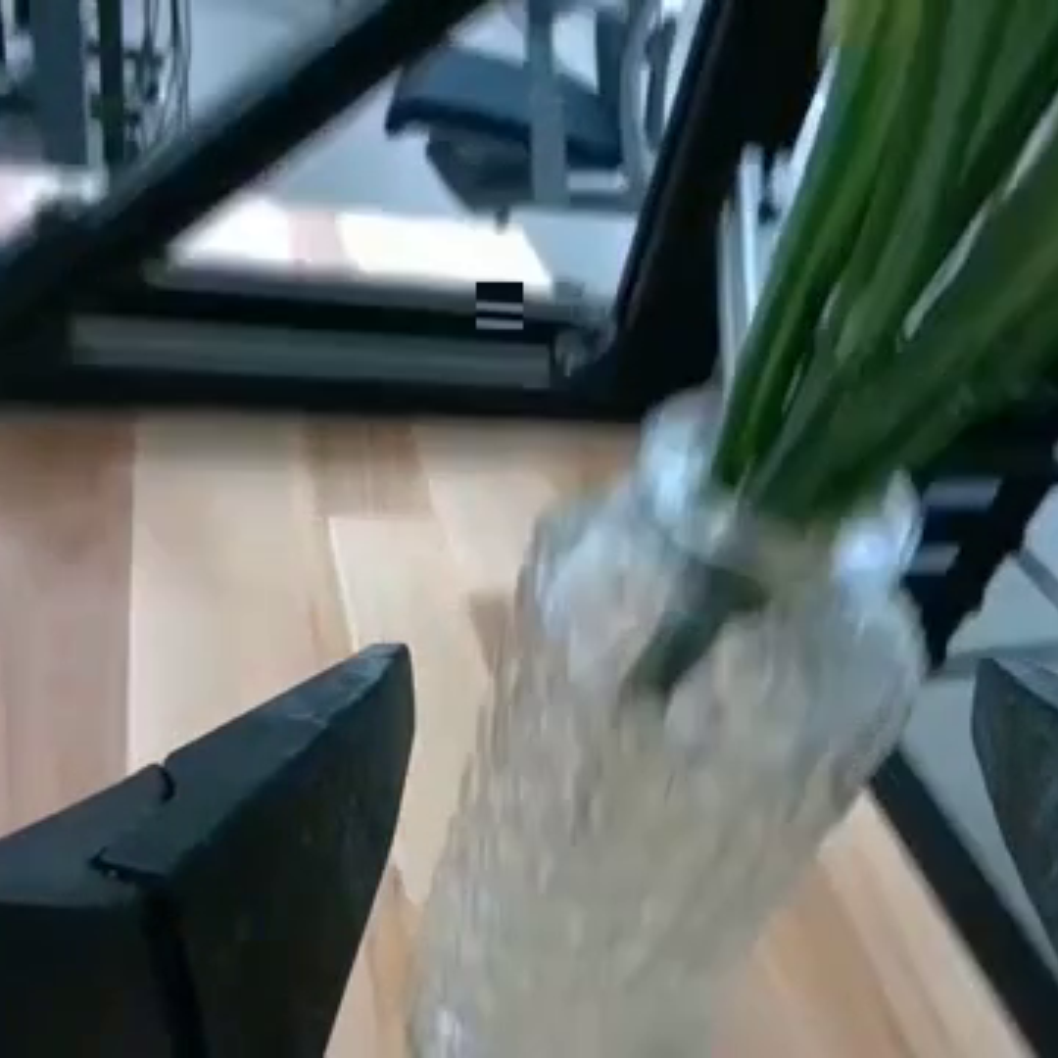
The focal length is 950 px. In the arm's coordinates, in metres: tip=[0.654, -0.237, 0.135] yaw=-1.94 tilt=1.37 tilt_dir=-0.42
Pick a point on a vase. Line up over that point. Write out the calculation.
Vase: at (653, 803)
Where the gripper would land: (700, 727)
Offset right in the image ≈ -0.001 m
Offset up in the image ≈ 0.003 m
Image right, in the arm's axes = (cos(yaw), sin(yaw)) = (cos(-1.94), sin(-1.94)) = (-0.361, -0.933)
Image up, in the arm's axes = (-sin(yaw), cos(yaw)) = (0.933, -0.361)
Move = offset right × image right + offset up × image up = -0.001 × (-0.361, -0.933) + 0.003 × (0.933, -0.361) = (0.003, 0.000) m
New position = tip + move = (0.654, -0.237) + (0.003, 0.000) = (0.657, -0.237) m
Distance to move = √(0.003² + 0.000²) = 0.003 m
Lined up already (within 0.02 m)? 0.003 < 0.02, so yes
